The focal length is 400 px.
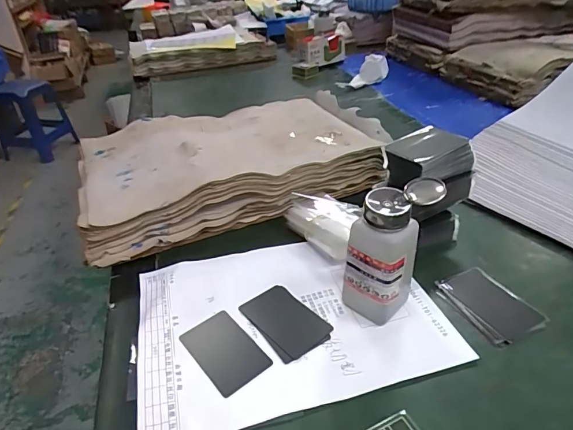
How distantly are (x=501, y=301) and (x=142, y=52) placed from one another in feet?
4.088

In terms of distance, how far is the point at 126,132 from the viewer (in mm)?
638

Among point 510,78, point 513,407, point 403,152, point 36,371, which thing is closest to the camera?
point 513,407

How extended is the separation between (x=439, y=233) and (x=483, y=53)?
0.692m

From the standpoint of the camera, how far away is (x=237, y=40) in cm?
142.2

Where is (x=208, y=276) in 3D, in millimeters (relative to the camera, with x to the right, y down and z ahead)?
(-91, 71, 465)

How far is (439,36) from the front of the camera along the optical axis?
112.5 cm

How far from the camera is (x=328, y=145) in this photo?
23.03 inches

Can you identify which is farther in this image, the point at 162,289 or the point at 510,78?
the point at 510,78

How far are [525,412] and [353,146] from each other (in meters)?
0.366

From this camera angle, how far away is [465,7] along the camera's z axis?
101.5cm

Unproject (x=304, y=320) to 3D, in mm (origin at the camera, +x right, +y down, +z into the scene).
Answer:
(18, 106, 407)

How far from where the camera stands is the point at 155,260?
50.3 cm

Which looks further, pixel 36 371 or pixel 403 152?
pixel 36 371

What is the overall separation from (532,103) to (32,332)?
1625 millimetres

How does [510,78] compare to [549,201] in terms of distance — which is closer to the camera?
[549,201]

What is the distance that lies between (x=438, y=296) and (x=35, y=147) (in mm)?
2756

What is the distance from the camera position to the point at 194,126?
66.8 cm

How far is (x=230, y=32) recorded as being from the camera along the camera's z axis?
1.485 metres

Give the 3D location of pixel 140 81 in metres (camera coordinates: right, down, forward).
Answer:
(-0.437, -0.396, 1.189)

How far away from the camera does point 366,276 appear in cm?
38.1

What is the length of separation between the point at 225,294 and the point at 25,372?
1206 mm

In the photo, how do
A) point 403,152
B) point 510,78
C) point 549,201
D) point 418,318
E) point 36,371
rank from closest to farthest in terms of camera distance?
point 418,318 → point 403,152 → point 549,201 → point 510,78 → point 36,371
